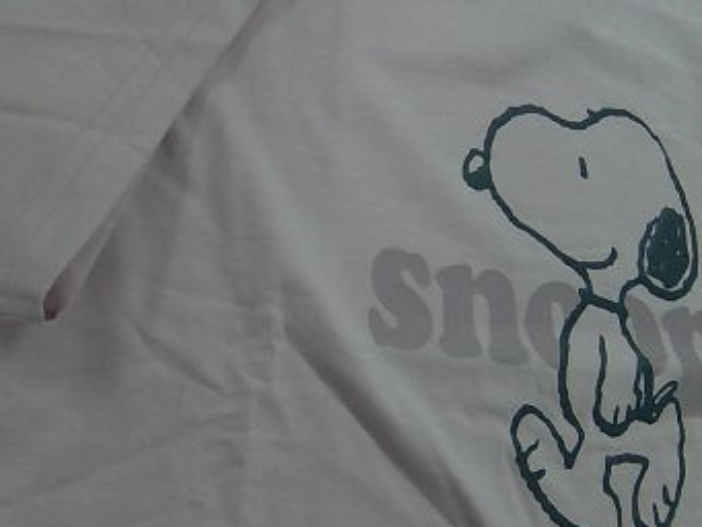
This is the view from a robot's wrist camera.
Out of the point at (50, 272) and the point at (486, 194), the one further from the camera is the point at (486, 194).
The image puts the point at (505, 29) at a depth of 38.8 cm.
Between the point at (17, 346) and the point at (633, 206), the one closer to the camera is the point at (17, 346).
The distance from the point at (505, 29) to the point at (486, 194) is 7.2 cm.
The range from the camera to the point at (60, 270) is 25.7 cm.
